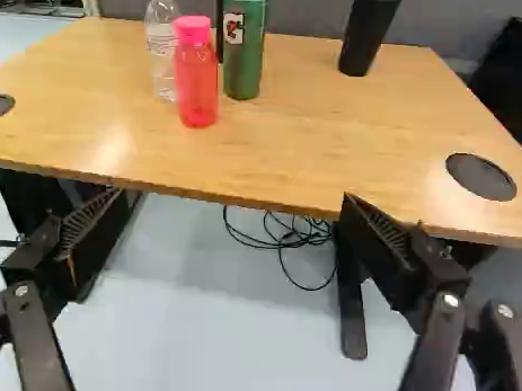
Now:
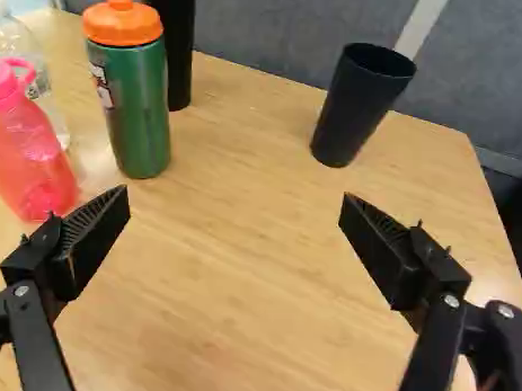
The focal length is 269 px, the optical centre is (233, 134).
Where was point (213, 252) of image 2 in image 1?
[314, 122]
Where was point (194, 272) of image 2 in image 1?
[310, 131]
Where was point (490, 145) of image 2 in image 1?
[447, 54]
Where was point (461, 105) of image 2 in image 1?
[423, 29]
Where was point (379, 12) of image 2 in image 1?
out of view
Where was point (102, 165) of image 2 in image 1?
hidden
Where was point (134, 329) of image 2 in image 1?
[296, 156]
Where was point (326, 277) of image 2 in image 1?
[381, 122]
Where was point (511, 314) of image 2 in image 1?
on the gripper
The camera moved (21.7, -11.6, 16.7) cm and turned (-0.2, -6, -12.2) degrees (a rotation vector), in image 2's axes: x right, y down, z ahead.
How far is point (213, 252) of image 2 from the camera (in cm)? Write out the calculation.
Same point in image 1: (314, 122)
Lens distortion: small
Without the rotation = (314, 122) rotated by (0.2, 6, 12.2) degrees = (346, 142)
Disparity in x = 346 − 213 = 133 px
Pixels from centre = 346 − 233 = 113 px
Depth = (focal length × move right − pixels from centre × move ahead) ÷ disparity = (269 × 21.7 − 113 × 16.7) ÷ 133 = (5837.3 − 1887.1) ÷ 133 = 3950.2 ÷ 133 = 29.7 cm
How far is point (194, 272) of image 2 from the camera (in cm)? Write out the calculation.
Same point in image 1: (310, 131)
Lens distortion: small
Without the rotation = (310, 131) rotated by (0.2, 6, 12.2) degrees = (340, 150)
Disparity in x = 340 − 194 = 146 px
Pixels from centre = 340 − 233 = 107 px
Depth = (focal length × move right − pixels from centre × move ahead) ÷ disparity = (269 × 21.7 − 107 × 16.7) ÷ 146 = (5837.3 − 1786.9) ÷ 146 = 4050.4 ÷ 146 = 27.7 cm
